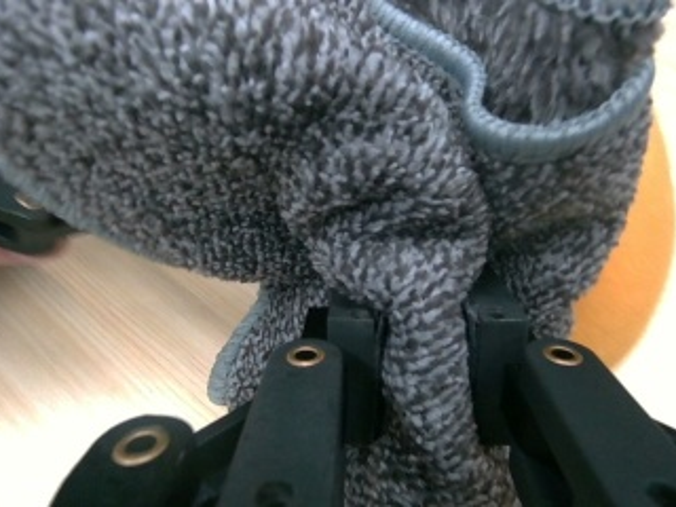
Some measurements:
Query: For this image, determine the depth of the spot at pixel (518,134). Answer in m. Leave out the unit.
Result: 0.070
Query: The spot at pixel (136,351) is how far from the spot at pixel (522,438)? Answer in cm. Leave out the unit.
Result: 17.0
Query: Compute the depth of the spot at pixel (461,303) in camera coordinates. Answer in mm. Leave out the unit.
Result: 78
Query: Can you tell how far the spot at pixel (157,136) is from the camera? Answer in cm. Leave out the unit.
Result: 7.0
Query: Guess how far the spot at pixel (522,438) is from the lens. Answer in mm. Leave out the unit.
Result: 71
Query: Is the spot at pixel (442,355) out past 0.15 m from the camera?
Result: no
